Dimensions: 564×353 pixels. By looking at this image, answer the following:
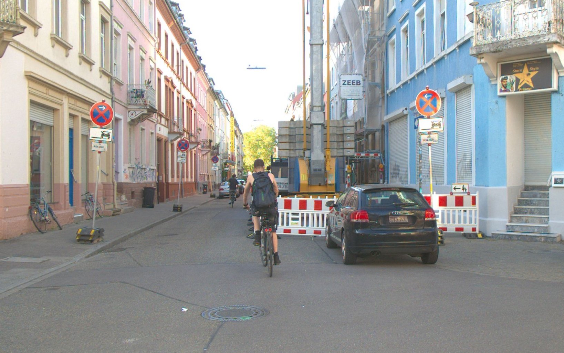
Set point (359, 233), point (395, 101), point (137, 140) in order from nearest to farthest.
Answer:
1. point (359, 233)
2. point (395, 101)
3. point (137, 140)

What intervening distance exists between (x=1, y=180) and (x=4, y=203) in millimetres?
543

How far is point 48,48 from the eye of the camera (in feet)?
54.2

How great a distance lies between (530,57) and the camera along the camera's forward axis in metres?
13.2

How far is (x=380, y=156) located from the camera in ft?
82.8

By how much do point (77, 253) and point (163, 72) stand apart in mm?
24471

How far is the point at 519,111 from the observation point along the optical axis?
45.6 feet

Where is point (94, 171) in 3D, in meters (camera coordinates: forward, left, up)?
(20.86, 6.93, 0.17)

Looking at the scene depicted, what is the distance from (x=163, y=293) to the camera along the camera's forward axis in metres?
7.80

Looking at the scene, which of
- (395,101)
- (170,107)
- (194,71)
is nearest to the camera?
(395,101)

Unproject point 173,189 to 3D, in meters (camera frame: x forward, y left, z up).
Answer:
(38.91, 7.51, -0.88)

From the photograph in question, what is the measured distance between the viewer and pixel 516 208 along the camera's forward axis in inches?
541

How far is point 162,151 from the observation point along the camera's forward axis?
35493mm

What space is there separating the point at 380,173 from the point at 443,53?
34.2ft

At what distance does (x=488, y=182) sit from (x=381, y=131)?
13.1 meters

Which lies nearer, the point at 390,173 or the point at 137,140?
the point at 390,173

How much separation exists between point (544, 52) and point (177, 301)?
408 inches

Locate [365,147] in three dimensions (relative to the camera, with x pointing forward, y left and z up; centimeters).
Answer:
(3099, -467, 158)

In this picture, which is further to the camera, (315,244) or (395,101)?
(395,101)

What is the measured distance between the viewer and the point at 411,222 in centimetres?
973

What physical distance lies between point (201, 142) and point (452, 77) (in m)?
43.1

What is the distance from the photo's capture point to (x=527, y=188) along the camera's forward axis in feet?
46.8

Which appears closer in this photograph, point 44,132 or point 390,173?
point 44,132
